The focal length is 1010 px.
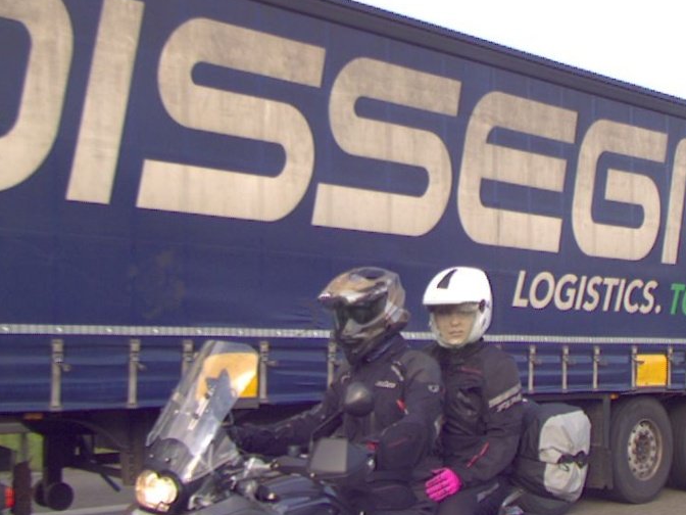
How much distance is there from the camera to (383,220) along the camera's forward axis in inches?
306

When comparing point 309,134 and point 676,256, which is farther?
point 676,256

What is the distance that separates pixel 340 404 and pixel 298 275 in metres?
3.54

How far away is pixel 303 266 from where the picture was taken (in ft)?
23.8

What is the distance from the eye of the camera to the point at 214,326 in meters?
6.69

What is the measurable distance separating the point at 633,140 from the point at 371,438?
22.2ft

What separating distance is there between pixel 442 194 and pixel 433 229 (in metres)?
0.30

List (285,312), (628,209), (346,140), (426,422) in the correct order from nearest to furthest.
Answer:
(426,422), (285,312), (346,140), (628,209)

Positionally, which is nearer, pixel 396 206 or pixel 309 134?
pixel 309 134

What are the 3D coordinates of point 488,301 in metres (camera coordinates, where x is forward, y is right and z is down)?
(4.18, 0.60, 0.18)

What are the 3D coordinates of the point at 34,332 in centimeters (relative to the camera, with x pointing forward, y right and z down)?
(593, -179, 43)

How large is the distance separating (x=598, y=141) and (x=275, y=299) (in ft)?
13.2

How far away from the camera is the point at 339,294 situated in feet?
24.5

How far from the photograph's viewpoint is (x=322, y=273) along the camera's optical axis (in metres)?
7.36

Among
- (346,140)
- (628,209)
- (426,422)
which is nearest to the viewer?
(426,422)

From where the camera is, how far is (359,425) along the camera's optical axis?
13.2 feet

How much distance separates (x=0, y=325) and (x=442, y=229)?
3.68m

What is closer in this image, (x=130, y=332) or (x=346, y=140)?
(x=130, y=332)

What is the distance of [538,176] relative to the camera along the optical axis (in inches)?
352

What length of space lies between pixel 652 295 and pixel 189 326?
5279mm

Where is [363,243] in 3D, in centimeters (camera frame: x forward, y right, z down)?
(764, 16, -10)

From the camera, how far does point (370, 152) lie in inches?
303

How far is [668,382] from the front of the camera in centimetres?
1005
